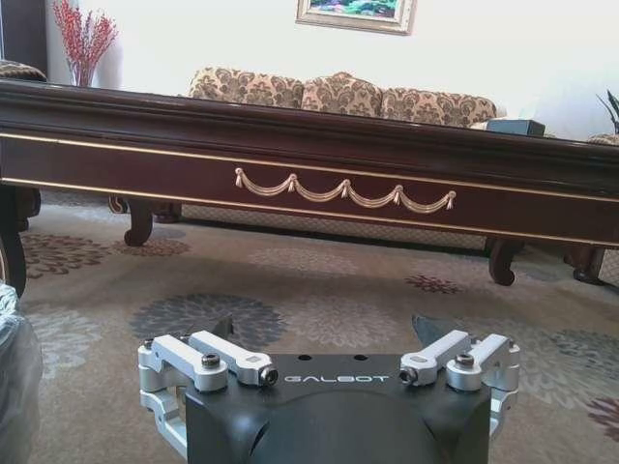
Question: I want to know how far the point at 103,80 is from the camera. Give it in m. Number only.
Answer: 2.73

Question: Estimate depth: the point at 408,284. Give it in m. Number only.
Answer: 1.40

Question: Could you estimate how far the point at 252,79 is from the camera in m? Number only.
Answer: 2.45

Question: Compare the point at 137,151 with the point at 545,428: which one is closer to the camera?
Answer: point at 545,428

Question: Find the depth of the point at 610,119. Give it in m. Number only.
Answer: 2.59

